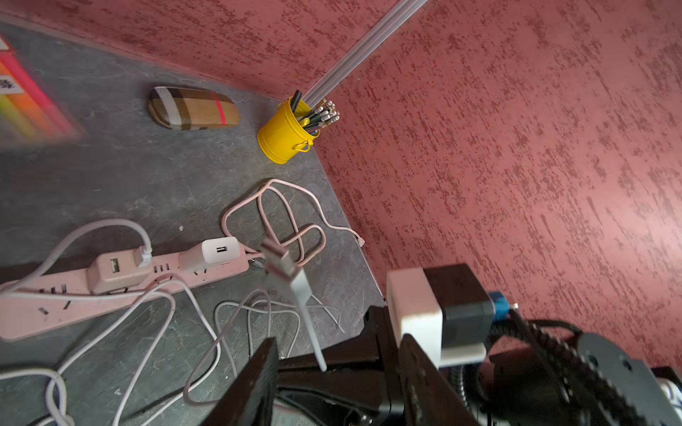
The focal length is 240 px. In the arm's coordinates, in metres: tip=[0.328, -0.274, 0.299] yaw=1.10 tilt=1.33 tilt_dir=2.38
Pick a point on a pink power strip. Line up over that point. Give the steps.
Pink power strip: pixel (55, 314)
Spot straight below the gripper: (123, 402)
Gap right in the image: about -0.080 m
Gap up in the image: about 0.052 m
Image right, in the arm's axes = (cos(yaw), sin(yaw)) = (cos(1.10), sin(1.10)) = (0.454, 0.891)
Image up, in the arm's axes = (-sin(yaw), cos(yaw)) = (-0.891, 0.454)
Move = gap right * image right + gap up * image up = -0.080 * (0.454, 0.891) + 0.052 * (-0.891, 0.454) = (-0.083, -0.048) m
Goal = tip + move = (0.328, -0.274) + (-0.083, -0.048) = (0.245, -0.322) m
Length of the move = sqrt((-0.083)^2 + (-0.048)^2) = 0.096 m
Lined up already (within 0.02 m)? 0.096 >= 0.02, so no
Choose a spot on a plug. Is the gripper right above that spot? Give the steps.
Plug: pixel (214, 252)
Spot straight below the gripper: (123, 402)
Gap right in the image: about 0.007 m
Gap up in the image: about 0.129 m
Image right, in the arm's axes = (cos(yaw), sin(yaw)) = (cos(1.10), sin(1.10)) = (0.454, 0.891)
Image up, in the arm's axes = (-sin(yaw), cos(yaw)) = (-0.891, 0.454)
Move = gap right * image right + gap up * image up = 0.007 * (0.454, 0.891) + 0.129 * (-0.891, 0.454) = (-0.112, 0.065) m
Goal = tip + move = (0.328, -0.274) + (-0.112, 0.065) = (0.216, -0.209) m
Length of the move = sqrt((-0.112)^2 + 0.065^2) = 0.129 m
Lined up (within 0.02 m)? 0.129 >= 0.02, so no
